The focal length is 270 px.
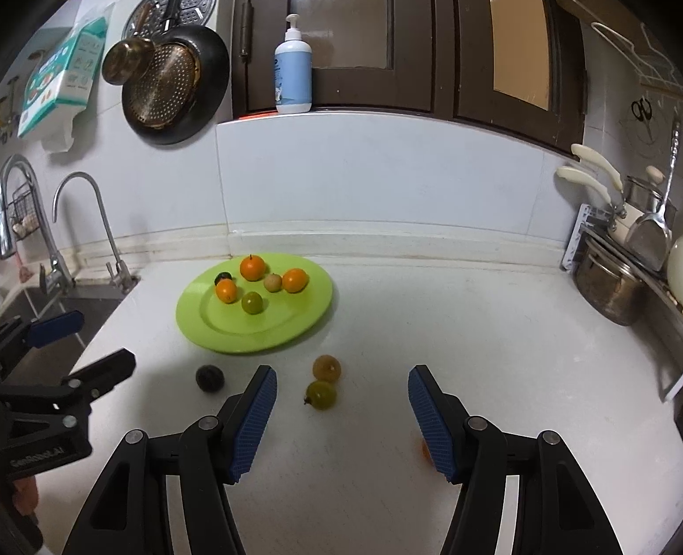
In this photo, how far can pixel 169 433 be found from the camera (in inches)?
7.46

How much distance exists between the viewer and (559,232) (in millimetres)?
451

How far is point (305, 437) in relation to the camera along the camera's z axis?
0.670ft

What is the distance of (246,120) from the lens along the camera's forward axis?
36.5cm

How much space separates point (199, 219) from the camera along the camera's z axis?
1.494 ft

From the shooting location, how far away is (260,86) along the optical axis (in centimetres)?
38.6

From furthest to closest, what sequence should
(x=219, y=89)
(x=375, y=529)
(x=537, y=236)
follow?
1. (x=537, y=236)
2. (x=219, y=89)
3. (x=375, y=529)

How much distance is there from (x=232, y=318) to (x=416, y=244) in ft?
1.07

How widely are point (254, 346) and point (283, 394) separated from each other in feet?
0.20

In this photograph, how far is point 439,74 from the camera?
1.204 feet

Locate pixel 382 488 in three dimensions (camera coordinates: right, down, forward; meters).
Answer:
(0.033, 0.164, 0.164)

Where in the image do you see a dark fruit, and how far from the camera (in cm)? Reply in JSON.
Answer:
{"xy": [210, 377], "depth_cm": 23.0}

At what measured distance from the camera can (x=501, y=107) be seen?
1.268 feet

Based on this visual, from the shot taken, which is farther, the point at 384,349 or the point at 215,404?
the point at 384,349

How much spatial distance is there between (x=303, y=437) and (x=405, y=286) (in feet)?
0.89

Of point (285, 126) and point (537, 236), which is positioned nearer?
point (285, 126)

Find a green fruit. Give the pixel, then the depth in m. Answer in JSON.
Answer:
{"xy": [322, 395], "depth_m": 0.220}

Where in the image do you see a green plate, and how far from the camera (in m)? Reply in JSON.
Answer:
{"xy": [303, 320], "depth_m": 0.312}

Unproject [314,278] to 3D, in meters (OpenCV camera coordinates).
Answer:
(-0.038, 0.002, 0.385)

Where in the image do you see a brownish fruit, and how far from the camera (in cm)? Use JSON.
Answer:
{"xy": [326, 368], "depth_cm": 24.6}

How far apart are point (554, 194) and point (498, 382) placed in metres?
0.42
